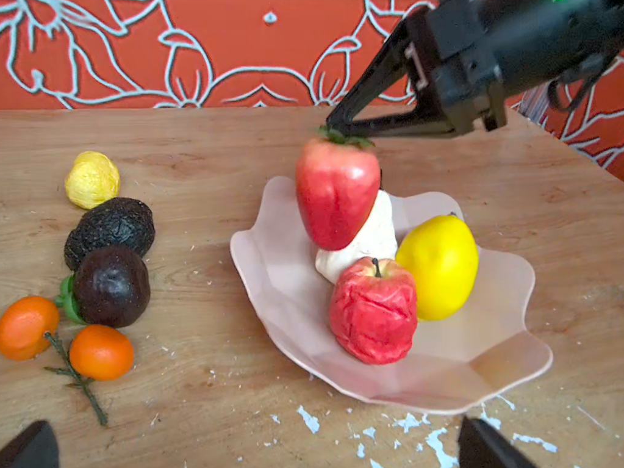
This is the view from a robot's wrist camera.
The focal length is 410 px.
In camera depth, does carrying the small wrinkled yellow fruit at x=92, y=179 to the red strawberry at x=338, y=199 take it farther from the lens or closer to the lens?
Closer.

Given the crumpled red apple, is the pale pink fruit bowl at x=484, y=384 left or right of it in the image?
Right.

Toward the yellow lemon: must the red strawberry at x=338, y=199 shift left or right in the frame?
Right.

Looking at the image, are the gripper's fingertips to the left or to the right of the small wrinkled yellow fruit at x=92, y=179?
Right.

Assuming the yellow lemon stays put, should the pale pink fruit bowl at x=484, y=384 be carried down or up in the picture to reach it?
Up.

